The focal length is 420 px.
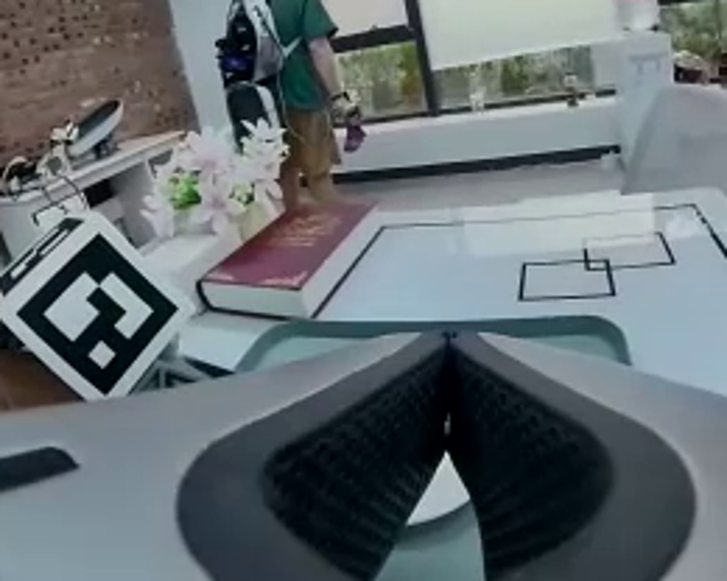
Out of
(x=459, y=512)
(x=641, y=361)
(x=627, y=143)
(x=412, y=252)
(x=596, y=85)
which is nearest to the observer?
(x=459, y=512)

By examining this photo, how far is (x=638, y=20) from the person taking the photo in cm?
161.6

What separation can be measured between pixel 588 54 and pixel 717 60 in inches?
36.98

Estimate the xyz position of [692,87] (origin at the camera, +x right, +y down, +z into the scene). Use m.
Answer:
(0.705, -0.391, 0.654)

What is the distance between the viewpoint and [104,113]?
2242 mm

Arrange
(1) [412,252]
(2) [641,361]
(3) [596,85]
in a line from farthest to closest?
(3) [596,85]
(1) [412,252]
(2) [641,361]

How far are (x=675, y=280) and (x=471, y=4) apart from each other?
9.461ft

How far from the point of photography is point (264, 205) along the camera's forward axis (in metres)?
0.635

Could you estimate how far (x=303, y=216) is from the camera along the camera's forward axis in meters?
0.626

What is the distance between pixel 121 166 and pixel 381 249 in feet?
7.995

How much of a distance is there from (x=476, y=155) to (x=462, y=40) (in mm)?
872

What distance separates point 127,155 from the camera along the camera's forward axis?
8.076 feet

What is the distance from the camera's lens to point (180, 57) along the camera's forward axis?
3.274 meters

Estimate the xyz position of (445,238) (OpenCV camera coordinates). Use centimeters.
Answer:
(10.9, -6.6, 56.2)

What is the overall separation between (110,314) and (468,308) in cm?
32.5

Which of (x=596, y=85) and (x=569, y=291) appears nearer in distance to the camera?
(x=569, y=291)

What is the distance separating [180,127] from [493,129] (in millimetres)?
2651

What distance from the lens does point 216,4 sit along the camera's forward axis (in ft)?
9.431

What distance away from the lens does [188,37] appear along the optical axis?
3143 millimetres

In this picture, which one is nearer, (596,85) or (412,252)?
(412,252)

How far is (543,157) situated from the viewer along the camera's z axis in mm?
2582

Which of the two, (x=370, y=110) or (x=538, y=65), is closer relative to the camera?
(x=538, y=65)

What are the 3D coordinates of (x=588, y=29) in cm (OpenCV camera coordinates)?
(152.5, -172.0, 220.4)
